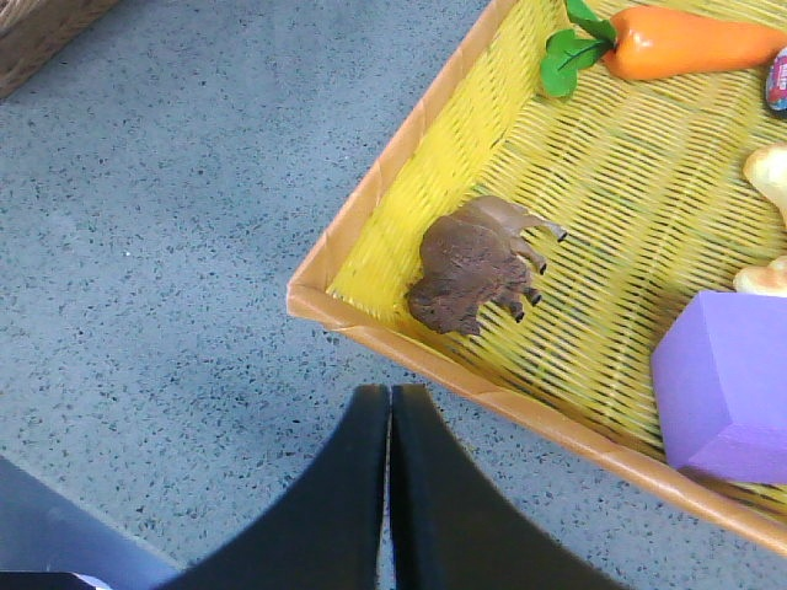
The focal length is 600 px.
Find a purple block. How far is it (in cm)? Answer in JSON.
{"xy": [726, 387], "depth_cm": 22.9}
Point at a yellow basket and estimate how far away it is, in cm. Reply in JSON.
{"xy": [406, 135], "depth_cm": 26.9}
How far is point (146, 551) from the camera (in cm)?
25.5
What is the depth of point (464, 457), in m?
0.085
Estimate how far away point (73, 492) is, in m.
0.263
